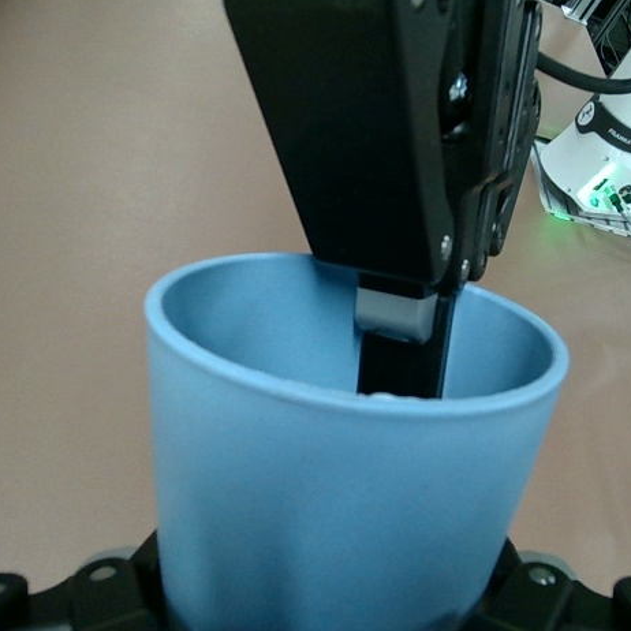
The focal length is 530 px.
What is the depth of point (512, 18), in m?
0.11
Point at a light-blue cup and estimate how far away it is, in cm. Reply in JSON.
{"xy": [324, 507], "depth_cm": 8.4}
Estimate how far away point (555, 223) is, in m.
0.85
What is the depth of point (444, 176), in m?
0.12
